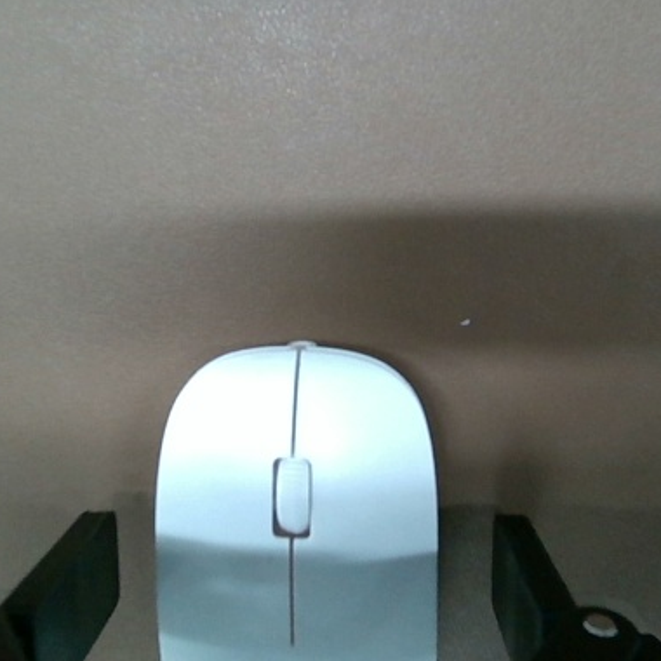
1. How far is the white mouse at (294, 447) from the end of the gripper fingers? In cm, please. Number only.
4.0
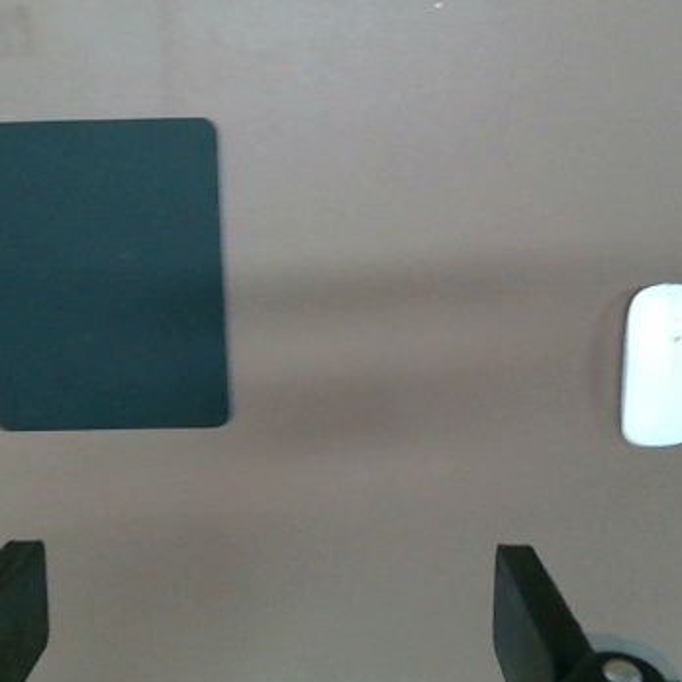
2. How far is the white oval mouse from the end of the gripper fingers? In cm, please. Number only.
41.0
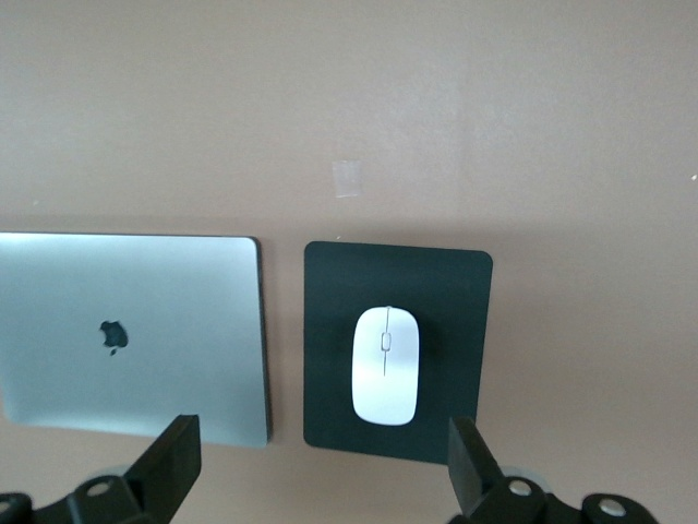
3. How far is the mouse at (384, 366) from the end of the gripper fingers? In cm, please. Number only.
20.6
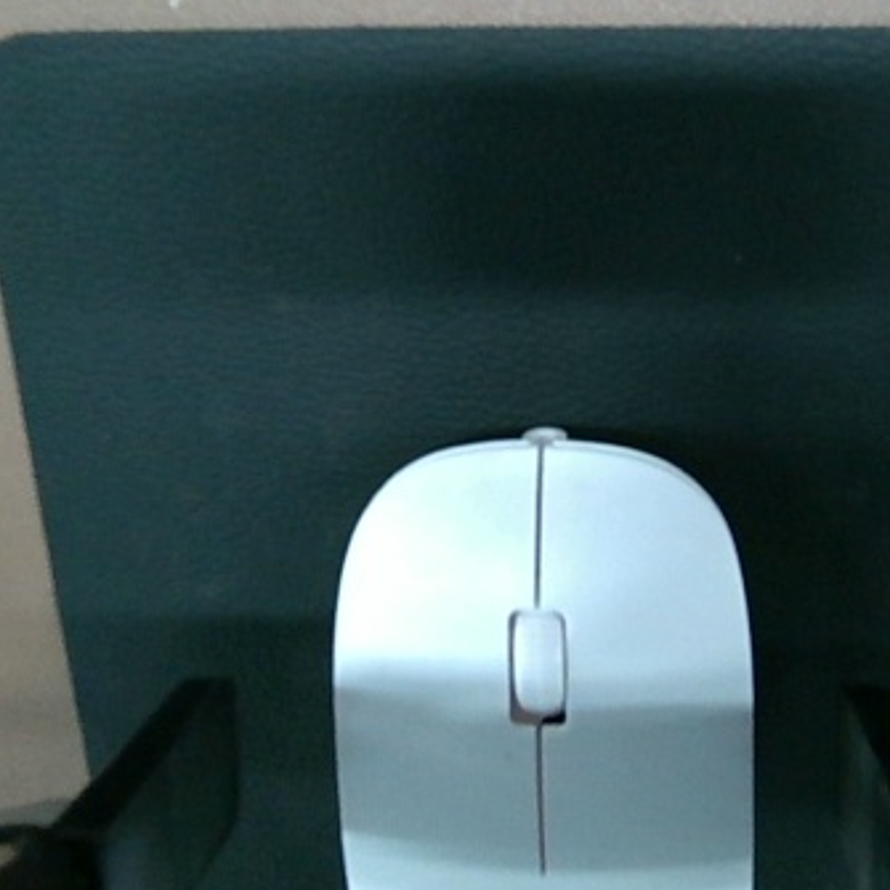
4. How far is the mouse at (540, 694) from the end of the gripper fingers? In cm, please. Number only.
3.0
